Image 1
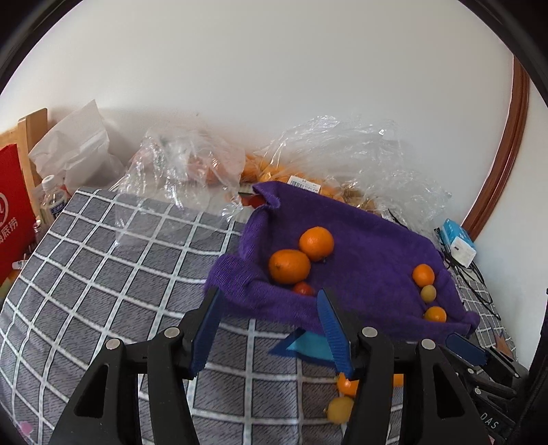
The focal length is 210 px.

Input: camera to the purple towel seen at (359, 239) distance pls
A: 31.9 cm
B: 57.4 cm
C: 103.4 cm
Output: A
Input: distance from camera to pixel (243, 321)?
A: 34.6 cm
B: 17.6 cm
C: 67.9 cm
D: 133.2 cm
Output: B
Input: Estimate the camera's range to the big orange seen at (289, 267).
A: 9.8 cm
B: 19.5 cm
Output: B
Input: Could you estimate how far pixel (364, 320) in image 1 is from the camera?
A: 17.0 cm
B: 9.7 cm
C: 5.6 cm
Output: A
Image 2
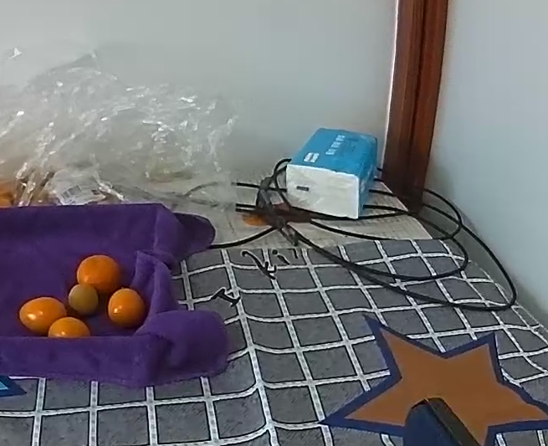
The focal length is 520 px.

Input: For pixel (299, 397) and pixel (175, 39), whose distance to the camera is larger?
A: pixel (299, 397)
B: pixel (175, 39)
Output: B
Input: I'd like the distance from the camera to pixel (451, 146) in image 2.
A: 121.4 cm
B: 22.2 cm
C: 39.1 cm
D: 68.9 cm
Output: D
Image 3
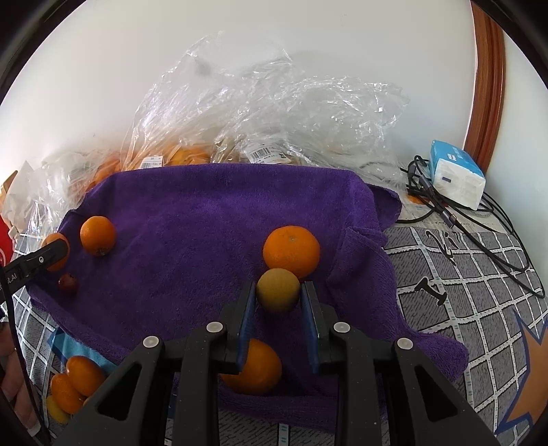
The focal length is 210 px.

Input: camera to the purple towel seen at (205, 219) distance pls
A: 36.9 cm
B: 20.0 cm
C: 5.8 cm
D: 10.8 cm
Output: B
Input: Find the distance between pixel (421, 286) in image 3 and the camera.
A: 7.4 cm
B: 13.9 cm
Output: B
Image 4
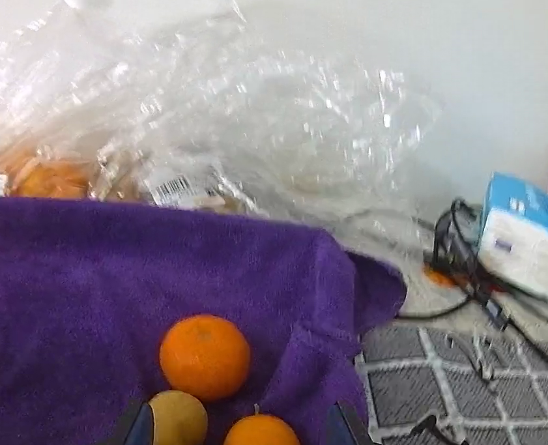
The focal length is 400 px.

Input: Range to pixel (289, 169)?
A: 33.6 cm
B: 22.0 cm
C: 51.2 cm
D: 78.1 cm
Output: A
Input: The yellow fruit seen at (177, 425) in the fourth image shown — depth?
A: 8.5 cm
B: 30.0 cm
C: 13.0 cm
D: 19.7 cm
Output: C
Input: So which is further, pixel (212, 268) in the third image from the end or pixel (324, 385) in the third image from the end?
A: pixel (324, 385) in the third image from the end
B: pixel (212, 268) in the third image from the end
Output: B
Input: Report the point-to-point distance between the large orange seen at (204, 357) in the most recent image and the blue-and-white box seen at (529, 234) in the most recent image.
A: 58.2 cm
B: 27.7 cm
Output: B
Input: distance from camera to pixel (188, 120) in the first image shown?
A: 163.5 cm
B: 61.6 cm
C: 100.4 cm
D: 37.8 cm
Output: D
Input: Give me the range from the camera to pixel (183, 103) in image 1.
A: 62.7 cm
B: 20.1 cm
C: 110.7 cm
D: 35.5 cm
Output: D
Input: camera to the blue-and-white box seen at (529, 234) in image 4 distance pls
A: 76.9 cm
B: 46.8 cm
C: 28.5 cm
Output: C
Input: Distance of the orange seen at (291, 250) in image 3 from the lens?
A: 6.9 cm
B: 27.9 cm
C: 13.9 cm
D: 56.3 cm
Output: C
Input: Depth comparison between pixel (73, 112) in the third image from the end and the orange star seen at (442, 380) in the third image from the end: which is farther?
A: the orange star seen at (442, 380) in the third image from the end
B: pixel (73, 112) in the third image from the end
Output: B
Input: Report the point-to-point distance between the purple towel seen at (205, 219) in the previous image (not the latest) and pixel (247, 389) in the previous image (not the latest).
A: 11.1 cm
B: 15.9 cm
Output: B
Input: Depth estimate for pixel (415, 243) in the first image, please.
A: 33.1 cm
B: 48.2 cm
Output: A
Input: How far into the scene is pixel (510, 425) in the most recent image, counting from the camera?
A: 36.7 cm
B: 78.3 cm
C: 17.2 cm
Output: C
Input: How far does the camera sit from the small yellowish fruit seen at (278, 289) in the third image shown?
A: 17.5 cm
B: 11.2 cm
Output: B
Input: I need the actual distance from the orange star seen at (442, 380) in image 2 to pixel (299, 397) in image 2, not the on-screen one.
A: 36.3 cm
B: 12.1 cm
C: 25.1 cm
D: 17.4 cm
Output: B
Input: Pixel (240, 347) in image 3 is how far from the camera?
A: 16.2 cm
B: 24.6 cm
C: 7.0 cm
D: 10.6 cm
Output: C
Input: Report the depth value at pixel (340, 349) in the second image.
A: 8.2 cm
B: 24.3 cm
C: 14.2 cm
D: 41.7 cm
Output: D
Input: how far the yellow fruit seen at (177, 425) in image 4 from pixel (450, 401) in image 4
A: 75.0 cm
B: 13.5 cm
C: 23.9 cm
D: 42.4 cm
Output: B
